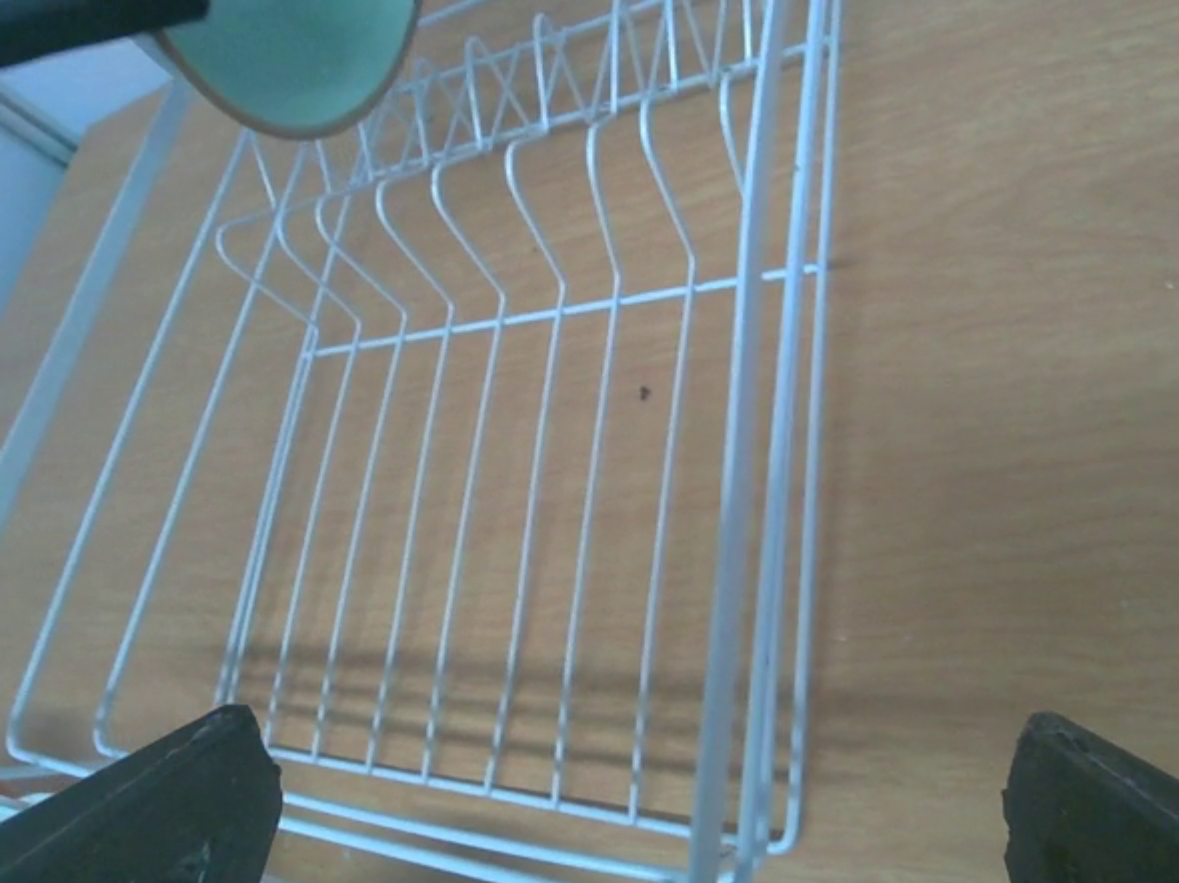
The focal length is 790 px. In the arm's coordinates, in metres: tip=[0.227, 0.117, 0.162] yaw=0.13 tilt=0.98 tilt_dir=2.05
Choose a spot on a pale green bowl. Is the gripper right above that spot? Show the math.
Pale green bowl: pixel (295, 69)
Spot straight below the gripper: (891, 810)
Offset right in the picture ~ -0.105 m
Offset up in the picture ~ 0.182 m
Picture right, in the arm's axes = (cos(yaw), sin(yaw)) = (cos(0.13), sin(0.13)) = (0.992, 0.130)
Picture up, in the arm's axes = (-sin(yaw), cos(yaw)) = (-0.130, 0.992)
Move = offset right * picture right + offset up * picture up = -0.105 * (0.992, 0.130) + 0.182 * (-0.130, 0.992) = (-0.128, 0.167) m
Goal = tip + move = (0.227, 0.117) + (-0.128, 0.167) = (0.099, 0.284) m
Distance to move = sqrt((-0.128)**2 + 0.167**2) = 0.210 m
Lined up (within 0.02 m)? 0.210 >= 0.02, so no
